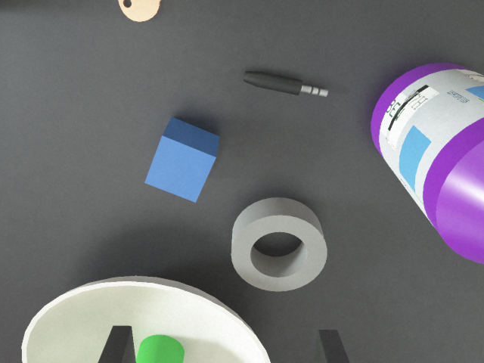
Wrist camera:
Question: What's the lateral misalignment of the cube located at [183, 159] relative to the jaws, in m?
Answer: 0.021 m left

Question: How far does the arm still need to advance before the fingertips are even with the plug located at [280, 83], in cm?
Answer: 9.9 cm

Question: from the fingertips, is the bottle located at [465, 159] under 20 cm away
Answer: Yes

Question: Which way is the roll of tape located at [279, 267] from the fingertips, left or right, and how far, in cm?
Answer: 3.3 cm right

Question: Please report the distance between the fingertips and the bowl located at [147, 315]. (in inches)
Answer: 6.1 in

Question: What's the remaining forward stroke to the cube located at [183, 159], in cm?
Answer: 8.2 cm

